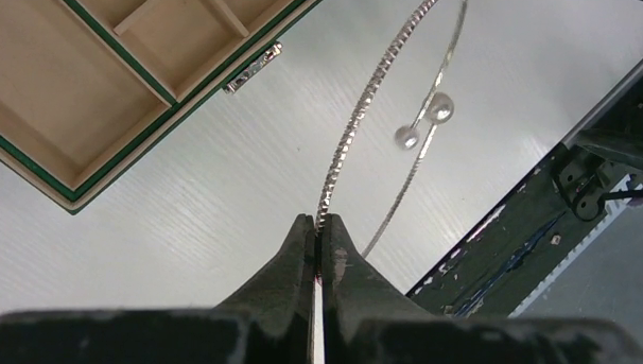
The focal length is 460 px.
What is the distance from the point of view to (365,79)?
1.033 feet

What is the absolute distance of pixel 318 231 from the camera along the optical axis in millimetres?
121

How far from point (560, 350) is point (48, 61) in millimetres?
234

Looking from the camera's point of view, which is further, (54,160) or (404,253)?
(404,253)

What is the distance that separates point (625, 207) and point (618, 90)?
0.442 feet

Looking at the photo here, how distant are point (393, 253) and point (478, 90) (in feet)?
0.482

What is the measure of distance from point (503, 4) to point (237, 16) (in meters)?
0.215

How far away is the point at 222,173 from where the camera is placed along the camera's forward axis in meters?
0.303

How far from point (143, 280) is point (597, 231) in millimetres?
431

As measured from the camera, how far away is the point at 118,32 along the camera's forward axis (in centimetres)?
20.0

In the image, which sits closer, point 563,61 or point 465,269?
point 563,61

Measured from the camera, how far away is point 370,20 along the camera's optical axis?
0.985ft

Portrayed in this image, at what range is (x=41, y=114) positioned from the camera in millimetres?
215

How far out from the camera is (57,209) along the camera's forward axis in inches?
10.76

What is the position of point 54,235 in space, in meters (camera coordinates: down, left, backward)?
(0.032, 0.162, -0.278)

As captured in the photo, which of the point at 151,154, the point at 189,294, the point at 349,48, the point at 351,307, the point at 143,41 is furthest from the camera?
the point at 189,294

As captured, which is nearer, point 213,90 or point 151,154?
point 213,90

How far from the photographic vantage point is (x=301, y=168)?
32.2 cm

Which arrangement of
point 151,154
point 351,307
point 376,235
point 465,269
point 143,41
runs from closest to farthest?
1. point 351,307
2. point 143,41
3. point 151,154
4. point 376,235
5. point 465,269

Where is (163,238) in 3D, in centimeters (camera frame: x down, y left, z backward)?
(3.7, 10.4, -30.5)

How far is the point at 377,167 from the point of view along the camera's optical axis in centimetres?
34.5

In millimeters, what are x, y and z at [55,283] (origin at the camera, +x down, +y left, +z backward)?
(64, 167, -290)

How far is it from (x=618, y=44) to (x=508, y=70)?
0.119 metres
